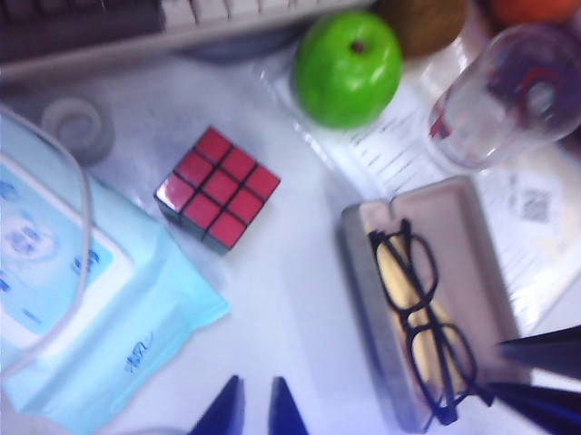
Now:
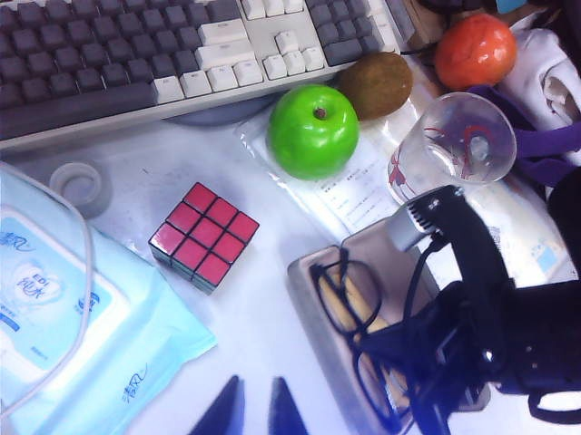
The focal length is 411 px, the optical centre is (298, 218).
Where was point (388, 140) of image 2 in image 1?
[430, 87]
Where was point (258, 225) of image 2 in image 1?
[279, 180]
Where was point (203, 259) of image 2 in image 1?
[216, 217]
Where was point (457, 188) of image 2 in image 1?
moved
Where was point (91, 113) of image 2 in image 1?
[87, 40]
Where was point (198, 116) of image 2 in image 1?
[211, 49]
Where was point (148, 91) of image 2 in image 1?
[154, 16]
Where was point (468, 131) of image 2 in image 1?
[530, 77]
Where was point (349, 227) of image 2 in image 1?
[380, 186]
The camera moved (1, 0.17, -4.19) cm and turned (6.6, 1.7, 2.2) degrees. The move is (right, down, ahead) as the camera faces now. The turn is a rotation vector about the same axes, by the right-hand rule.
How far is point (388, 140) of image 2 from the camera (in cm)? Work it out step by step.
Match in image 1: (430, 87)
Lens distortion: small
With the camera's turn undone = (430, 87) rotated by (-6.6, -1.7, -2.2) degrees = (409, 134)
Disparity in x = 409 - 388 = 21 px
Pixels from centre = 409 - 298 = 111 px
Depth = (focal length * move right - pixels from centre * move ahead) / disparity = (411 * 1 - 111 * (-4.19)) / 21 = (411 - (-465.09)) / 21 = 876.09 / 21 = 41.7 cm
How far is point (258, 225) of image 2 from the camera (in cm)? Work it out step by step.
Match in image 1: (279, 180)
Lens distortion: small
With the camera's turn undone = (279, 180) rotated by (-6.6, -1.7, -2.2) degrees = (266, 228)
Disparity in x = 266 - 258 = 8 px, too small to triangulate
Depth by eye ≈ 30.9 cm
